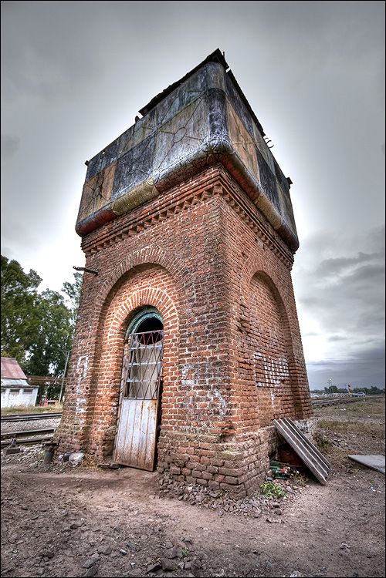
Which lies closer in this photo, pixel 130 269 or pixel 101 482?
pixel 101 482

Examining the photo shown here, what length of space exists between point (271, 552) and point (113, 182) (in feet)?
25.3

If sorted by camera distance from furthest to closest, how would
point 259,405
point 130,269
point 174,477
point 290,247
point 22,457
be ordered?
1. point 290,247
2. point 130,269
3. point 259,405
4. point 174,477
5. point 22,457

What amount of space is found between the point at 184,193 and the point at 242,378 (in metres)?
3.78

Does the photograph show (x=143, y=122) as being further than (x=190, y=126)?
Yes

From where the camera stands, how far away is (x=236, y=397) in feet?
13.7

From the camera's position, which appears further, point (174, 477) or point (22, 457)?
point (174, 477)

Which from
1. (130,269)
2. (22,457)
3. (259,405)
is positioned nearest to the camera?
(22,457)

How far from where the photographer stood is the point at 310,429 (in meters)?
6.39

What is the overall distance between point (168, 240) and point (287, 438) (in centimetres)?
446

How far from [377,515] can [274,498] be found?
2.82 m

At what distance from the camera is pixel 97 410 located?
5.88 meters

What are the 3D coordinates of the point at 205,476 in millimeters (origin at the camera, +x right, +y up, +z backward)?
(181, -2674, -3887)

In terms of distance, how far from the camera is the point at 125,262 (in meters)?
6.47

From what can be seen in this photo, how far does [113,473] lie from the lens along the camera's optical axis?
495cm

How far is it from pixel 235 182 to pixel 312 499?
5.61 meters

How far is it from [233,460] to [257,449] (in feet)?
2.39

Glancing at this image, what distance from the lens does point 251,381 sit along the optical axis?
15.6ft

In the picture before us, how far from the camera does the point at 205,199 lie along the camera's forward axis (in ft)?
17.6

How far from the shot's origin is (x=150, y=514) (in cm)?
335

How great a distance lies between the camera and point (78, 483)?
4.27m

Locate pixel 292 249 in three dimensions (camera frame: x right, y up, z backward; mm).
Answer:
(3238, 1288, -8852)

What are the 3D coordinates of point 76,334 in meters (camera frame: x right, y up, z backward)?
(-2.85, -1.11, -6.70)
